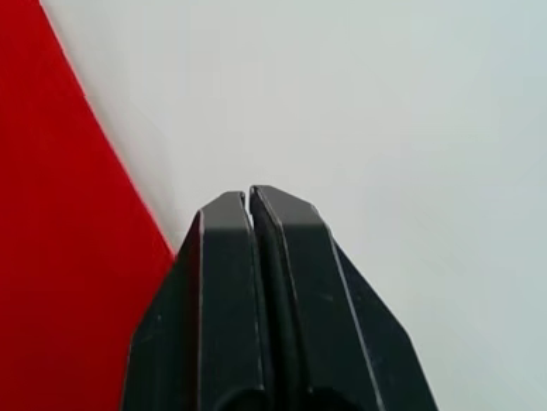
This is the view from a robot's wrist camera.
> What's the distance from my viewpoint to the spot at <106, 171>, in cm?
around 15.2 cm
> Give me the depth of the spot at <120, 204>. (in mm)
around 148 mm
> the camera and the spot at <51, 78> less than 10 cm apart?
no
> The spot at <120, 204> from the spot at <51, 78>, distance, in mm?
around 52 mm
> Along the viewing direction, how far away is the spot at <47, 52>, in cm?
around 17.2 cm
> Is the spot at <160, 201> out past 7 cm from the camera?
yes
